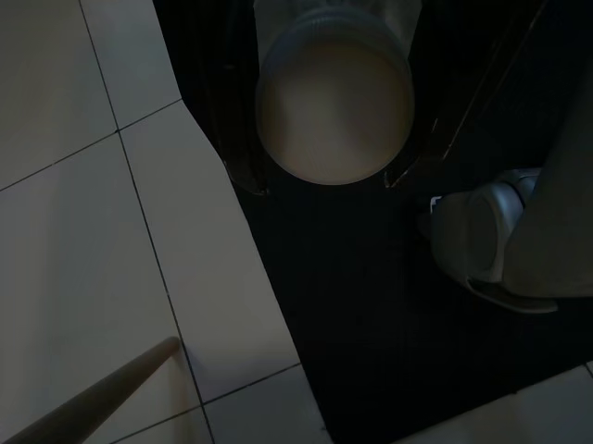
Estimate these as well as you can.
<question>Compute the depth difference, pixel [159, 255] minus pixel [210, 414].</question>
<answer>8.1 cm behind.</answer>
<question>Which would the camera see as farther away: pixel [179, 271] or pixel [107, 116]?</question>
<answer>Pixel [107, 116] is the farther one.</answer>
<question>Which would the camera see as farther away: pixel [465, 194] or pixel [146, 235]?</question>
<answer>That would be pixel [146, 235].</answer>
